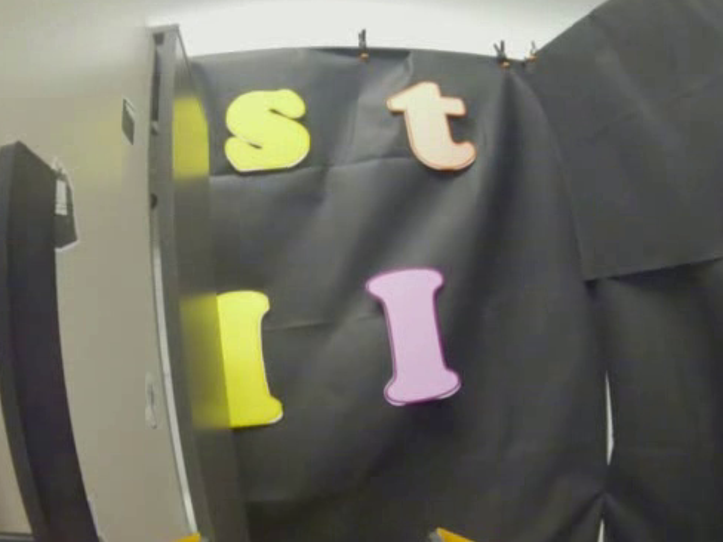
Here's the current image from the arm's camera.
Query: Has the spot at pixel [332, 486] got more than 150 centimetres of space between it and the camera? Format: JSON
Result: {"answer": false}
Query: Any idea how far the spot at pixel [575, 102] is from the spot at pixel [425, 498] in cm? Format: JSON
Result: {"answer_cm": 109}
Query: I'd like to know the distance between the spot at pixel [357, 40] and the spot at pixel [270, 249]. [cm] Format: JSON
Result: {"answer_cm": 75}
